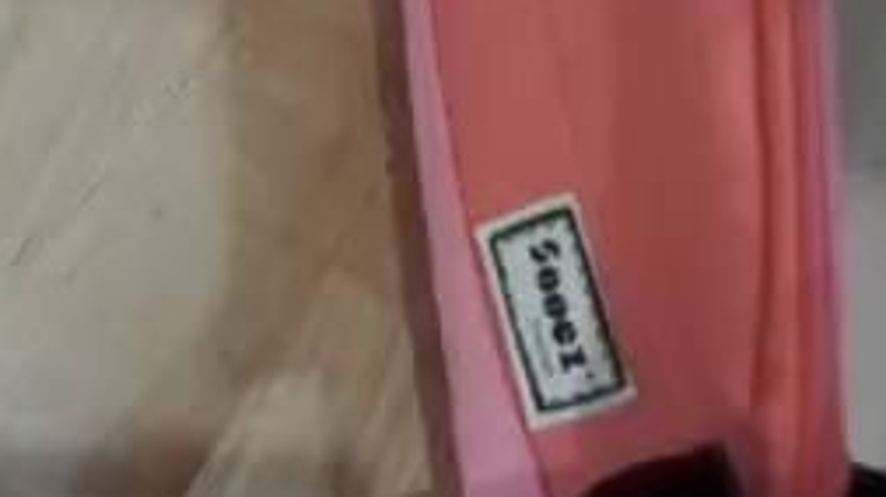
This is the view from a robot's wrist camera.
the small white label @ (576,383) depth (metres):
0.202
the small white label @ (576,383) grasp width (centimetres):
1.6
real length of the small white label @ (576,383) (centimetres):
3.4
